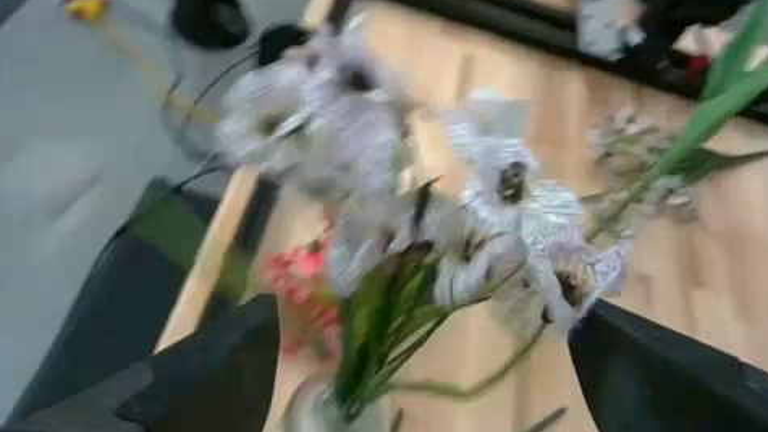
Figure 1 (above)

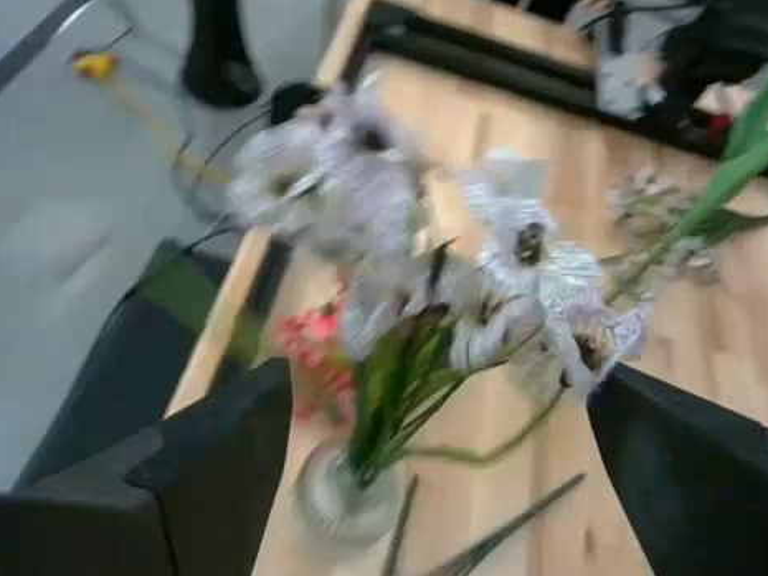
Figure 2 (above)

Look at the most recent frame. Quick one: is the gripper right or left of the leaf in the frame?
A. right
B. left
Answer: B.
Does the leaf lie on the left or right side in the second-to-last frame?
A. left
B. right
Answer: B.
